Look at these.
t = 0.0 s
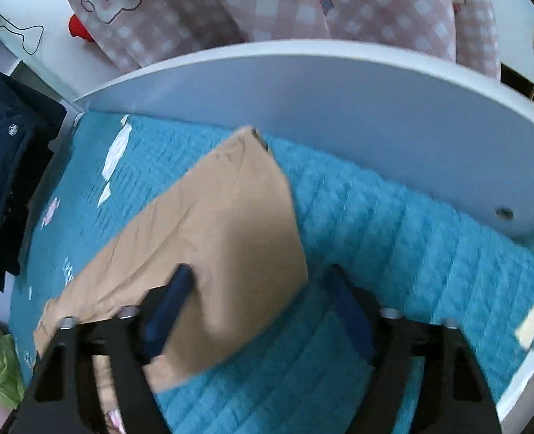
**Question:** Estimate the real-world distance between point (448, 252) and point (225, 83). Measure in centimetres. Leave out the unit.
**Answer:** 15.3

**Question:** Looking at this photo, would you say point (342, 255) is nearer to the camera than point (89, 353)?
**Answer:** no

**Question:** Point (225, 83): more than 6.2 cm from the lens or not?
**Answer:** yes

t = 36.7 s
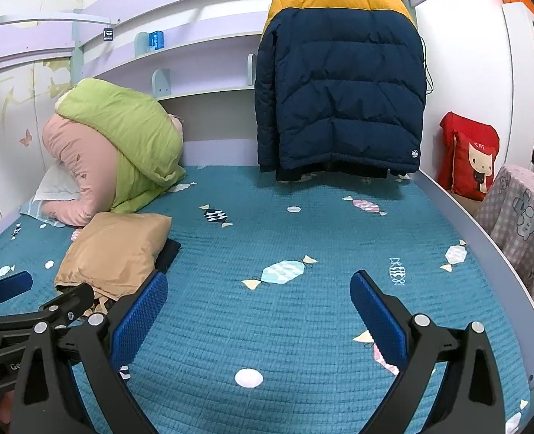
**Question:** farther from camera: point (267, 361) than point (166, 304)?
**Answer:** no

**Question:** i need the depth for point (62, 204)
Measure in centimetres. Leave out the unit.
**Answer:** 62.8

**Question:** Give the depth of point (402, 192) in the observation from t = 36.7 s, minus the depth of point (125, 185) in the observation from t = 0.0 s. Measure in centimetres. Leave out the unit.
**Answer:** 59.7

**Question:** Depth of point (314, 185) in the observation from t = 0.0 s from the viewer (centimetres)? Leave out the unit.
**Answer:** 13.5

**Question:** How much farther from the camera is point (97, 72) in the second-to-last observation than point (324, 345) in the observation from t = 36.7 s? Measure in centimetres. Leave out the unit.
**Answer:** 26.6

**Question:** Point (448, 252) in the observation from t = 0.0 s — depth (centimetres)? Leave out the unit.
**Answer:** 9.2

